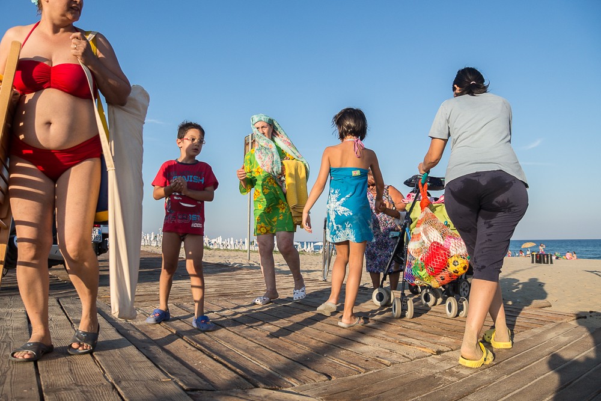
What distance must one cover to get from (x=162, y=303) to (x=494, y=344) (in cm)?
277

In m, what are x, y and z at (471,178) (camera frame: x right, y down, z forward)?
(1.10, -0.14, 2.80)

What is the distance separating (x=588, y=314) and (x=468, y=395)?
112 inches

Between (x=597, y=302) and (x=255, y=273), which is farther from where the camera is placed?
(x=255, y=273)

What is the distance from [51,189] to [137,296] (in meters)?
3.35

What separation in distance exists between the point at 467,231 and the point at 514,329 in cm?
126

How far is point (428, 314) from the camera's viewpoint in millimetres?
4477

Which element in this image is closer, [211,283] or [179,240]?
[179,240]

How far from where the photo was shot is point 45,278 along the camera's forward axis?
8.38 feet

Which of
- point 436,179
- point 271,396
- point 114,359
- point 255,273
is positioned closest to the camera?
point 271,396

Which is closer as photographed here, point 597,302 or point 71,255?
point 71,255

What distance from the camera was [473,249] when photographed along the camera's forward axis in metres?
3.04

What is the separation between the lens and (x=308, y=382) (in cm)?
231

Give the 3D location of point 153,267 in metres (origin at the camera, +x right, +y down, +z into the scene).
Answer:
(-3.53, 1.60, 10.45)

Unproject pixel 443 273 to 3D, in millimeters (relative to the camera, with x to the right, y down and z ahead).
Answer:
(1359, 698, 4141)

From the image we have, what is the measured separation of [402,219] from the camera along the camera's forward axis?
17.9 feet

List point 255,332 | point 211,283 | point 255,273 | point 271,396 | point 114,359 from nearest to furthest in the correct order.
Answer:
point 271,396 → point 114,359 → point 255,332 → point 211,283 → point 255,273

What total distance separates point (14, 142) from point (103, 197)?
55 centimetres

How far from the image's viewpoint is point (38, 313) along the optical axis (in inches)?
98.3

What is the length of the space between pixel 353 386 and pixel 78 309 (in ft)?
10.1

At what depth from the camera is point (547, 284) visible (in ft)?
29.9

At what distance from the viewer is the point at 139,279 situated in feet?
25.3

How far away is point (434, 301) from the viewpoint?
16.2 ft
